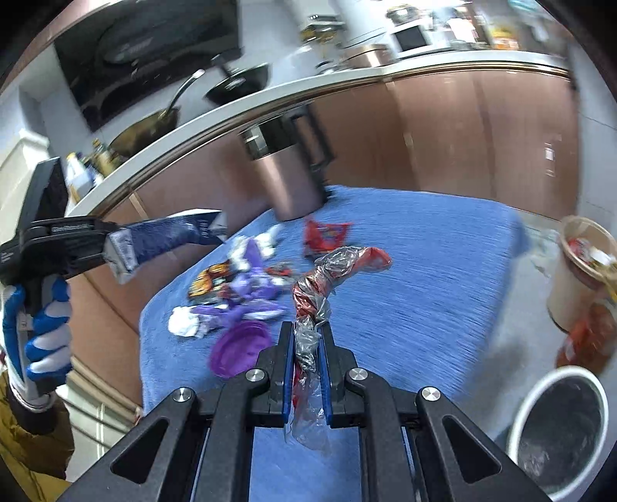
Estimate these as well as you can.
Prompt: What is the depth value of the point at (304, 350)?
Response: 107 millimetres

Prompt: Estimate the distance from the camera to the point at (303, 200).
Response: 527 millimetres

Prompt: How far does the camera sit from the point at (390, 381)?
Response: 181 millimetres

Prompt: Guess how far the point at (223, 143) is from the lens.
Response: 585 millimetres

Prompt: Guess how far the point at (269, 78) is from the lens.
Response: 793 millimetres

